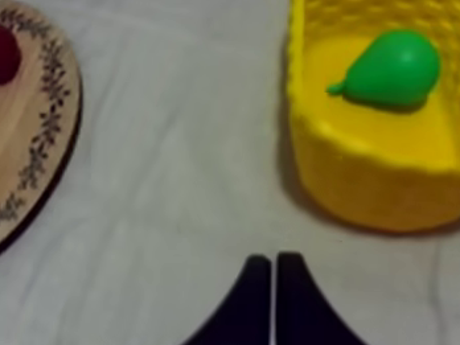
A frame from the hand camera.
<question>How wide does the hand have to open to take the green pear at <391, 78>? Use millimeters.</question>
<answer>71</answer>
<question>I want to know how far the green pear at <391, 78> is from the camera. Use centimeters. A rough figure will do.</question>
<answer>39</answer>
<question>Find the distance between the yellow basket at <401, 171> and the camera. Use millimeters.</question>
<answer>266</answer>
